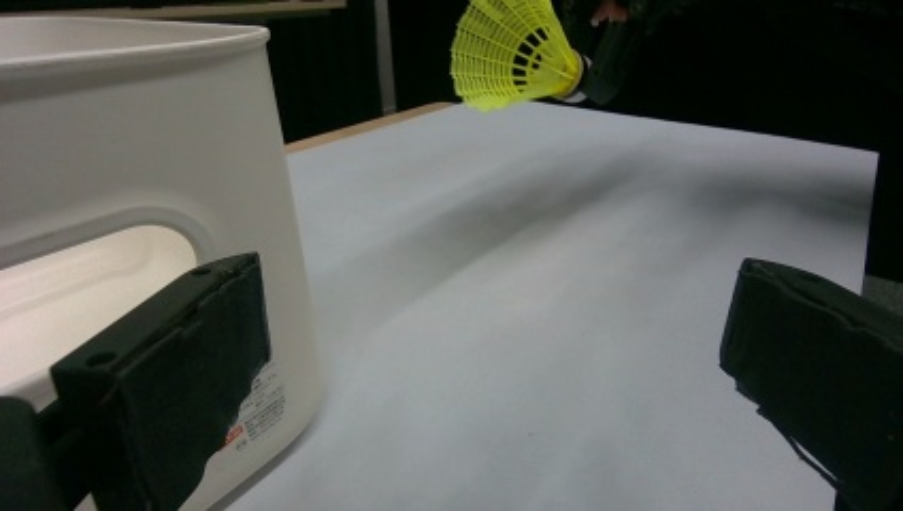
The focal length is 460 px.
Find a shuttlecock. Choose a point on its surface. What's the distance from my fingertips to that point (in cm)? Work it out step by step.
Where the fingertips would meet: pixel (491, 286), depth ≈ 11.4 cm
Shuttlecock: pixel (516, 60), depth ≈ 23.4 cm
Forward = object depth - fingertip depth = 23.4 - 11.4 = 12.0 cm
Right of the fingertips ≈ 2.3 cm
Down from the fingertips ≈ -10.7 cm
Total distance = sqrt(forward^2 + right^2 + down^2) = sqrt(12.0^2 + 2.3^2 + (-10.7)^2) = 16.2 cm
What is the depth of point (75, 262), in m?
0.299
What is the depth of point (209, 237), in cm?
13.2
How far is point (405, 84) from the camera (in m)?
1.131
